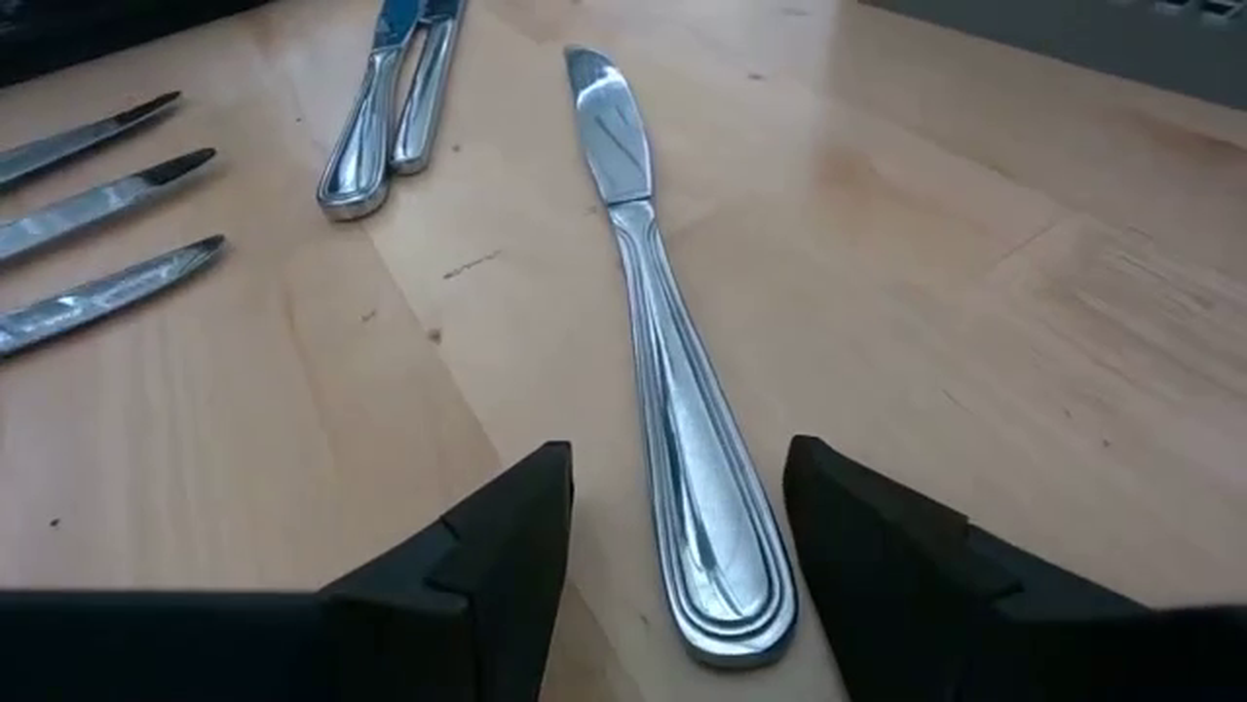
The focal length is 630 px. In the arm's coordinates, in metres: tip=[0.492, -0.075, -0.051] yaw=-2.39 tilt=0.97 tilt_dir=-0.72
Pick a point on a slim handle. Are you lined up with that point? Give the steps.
Slim handle: at (353, 188)
Spot straight below the gripper: (686, 467)
Offset right in the picture ≈ -0.090 m
Offset up in the picture ≈ 0.095 m
Picture right, in the arm's axes = (cos(yaw), sin(yaw)) = (cos(-2.39), sin(-2.39)) = (-0.731, -0.683)
Picture up, in the arm's axes = (-sin(yaw), cos(yaw)) = (0.683, -0.731)
Move = offset right × picture right + offset up × picture up = -0.090 × (-0.731, -0.683) + 0.095 × (0.683, -0.731) = (0.131, -0.008) m
Target = tip + move = (0.492, -0.075) + (0.131, -0.008) = (0.623, -0.083) m
Distance to move = √(0.131² + (-0.008)²) = 0.131 m
Lined up (within 0.02 m)? 0.131 ≥ 0.02, so no
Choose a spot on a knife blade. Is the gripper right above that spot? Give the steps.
Knife blade: at (119, 195)
Spot straight below the gripper: (686, 467)
Offset right in the picture ≈ -0.169 m
Offset up in the picture ≈ 0.103 m
Picture right, in the arm's axes = (cos(yaw), sin(yaw)) = (cos(-2.39), sin(-2.39)) = (-0.731, -0.683)
Picture up, in the arm's axes = (-sin(yaw), cos(yaw)) = (0.683, -0.731)
Move = offset right × picture right + offset up × picture up = -0.169 × (-0.731, -0.683) + 0.103 × (0.683, -0.731) = (0.194, 0.040) m
Target = tip + move = (0.492, -0.075) + (0.194, 0.040) = (0.686, -0.035) m
Distance to move = √(0.194² + 0.040²) = 0.198 m
Lined up (within 0.02 m)? 0.198 ≥ 0.02, so no
